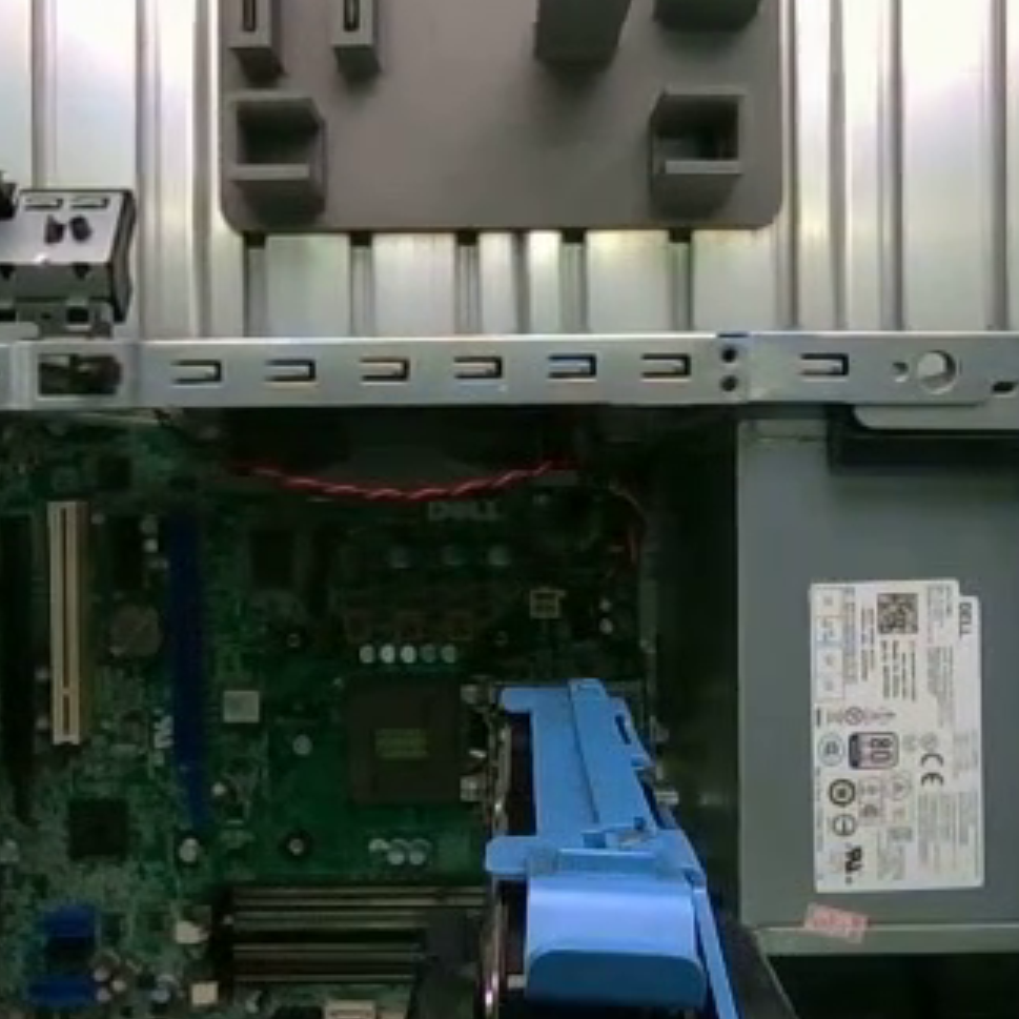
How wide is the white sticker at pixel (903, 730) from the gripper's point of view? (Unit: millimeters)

About 42 mm.

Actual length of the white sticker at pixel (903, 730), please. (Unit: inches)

About 3.0 in.

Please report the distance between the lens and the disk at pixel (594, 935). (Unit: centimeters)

About 12.0 cm.

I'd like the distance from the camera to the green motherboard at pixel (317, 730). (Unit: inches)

About 17.7 in.

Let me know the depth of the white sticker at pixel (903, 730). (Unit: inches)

About 12.2 in.

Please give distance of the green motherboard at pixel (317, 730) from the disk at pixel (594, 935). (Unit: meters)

About 0.341 m.

